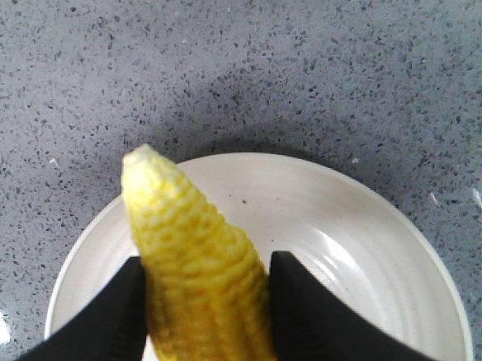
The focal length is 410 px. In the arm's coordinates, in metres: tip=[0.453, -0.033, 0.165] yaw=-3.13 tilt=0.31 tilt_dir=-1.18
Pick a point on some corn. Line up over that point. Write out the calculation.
Corn: at (207, 293)
Spot straight below the gripper: (209, 280)
Offset right in the image ≈ 0.001 m
Offset up in the image ≈ 0.002 m
Image right, in the arm's axes = (cos(yaw), sin(yaw)) = (cos(-3.13), sin(-3.13)) = (-1.000, -0.012)
Image up, in the arm's axes = (-sin(yaw), cos(yaw)) = (0.012, -1.000)
Move = offset right * image right + offset up * image up = 0.001 * (-1.000, -0.012) + 0.002 * (0.012, -1.000) = (-0.001, -0.002) m
Target = tip + move = (0.453, -0.033) + (-0.001, -0.002) = (0.452, -0.035) m
Distance to move = sqrt((-0.001)^2 + (-0.002)^2) = 0.002 m
Lined up to begin with (within 0.02 m)? 0.002 < 0.02, so yes
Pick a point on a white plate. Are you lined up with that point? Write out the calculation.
White plate: at (294, 204)
Spot straight below the gripper: (209, 280)
Offset right in the image ≈ 0.033 m
Offset up in the image ≈ 0.011 m
Image right, in the arm's axes = (cos(yaw), sin(yaw)) = (cos(-3.13), sin(-3.13)) = (-1.000, -0.012)
Image up, in the arm's axes = (-sin(yaw), cos(yaw)) = (0.012, -1.000)
Move = offset right * image right + offset up * image up = 0.033 * (-1.000, -0.012) + 0.011 * (0.012, -1.000) = (-0.033, -0.011) m
Target = tip + move = (0.453, -0.033) + (-0.033, -0.011) = (0.420, -0.044) m
Distance to move = sqrt((-0.033)^2 + (-0.011)^2) = 0.035 m
Lined up (within 0.02 m)? 0.035 >= 0.02, so no
